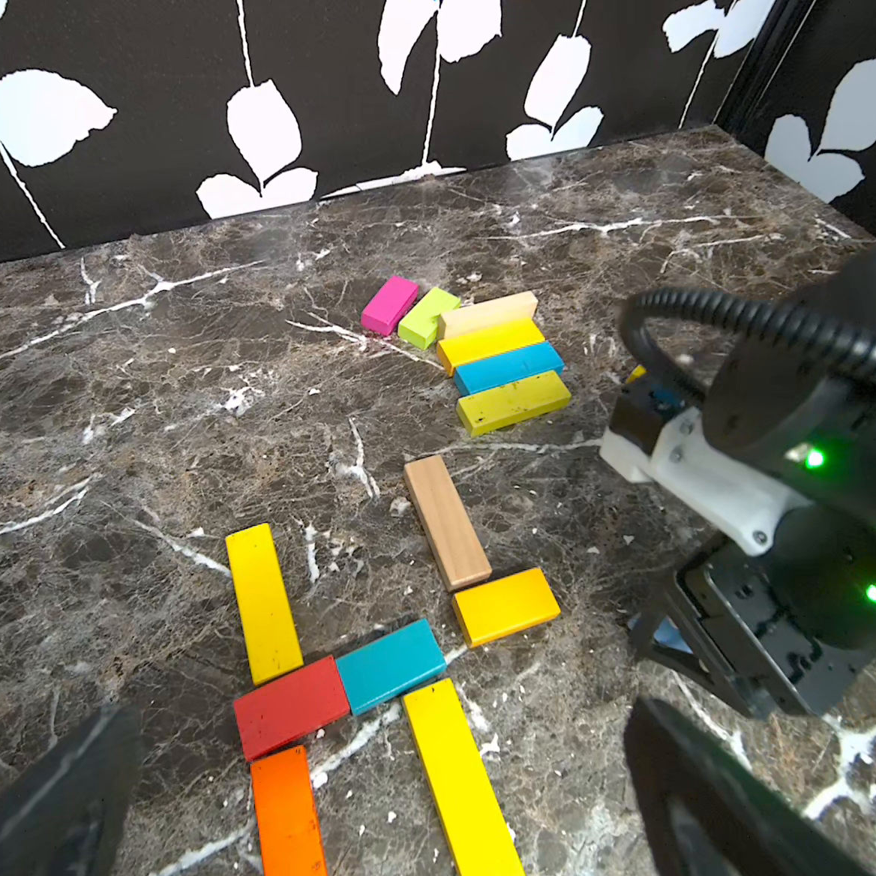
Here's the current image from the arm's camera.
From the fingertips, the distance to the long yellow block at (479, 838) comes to 21.1 centimeters.
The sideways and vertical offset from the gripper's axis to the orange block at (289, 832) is 4.2 centimeters left and 18.9 centimeters down.
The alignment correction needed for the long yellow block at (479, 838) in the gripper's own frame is 5.2 centimeters right and 19.0 centimeters down.
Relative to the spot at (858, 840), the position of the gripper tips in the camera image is higher.
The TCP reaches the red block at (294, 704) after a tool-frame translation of 4.4 centimeters left, 16.2 centimeters down and 12.4 centimeters forward.
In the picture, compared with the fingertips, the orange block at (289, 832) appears lower.
